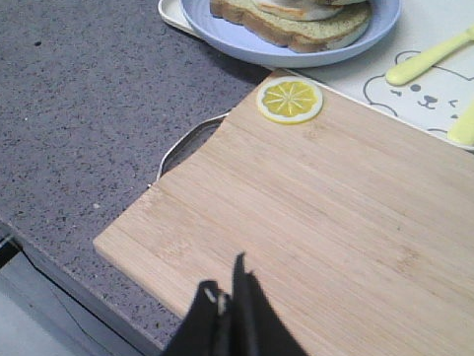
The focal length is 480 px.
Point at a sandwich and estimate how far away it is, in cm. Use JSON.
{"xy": [305, 4], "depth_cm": 46.6}
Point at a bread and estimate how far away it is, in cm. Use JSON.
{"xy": [336, 32], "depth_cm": 45.9}
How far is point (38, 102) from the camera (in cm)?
47.2
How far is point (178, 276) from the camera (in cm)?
33.3
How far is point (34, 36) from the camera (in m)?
0.537
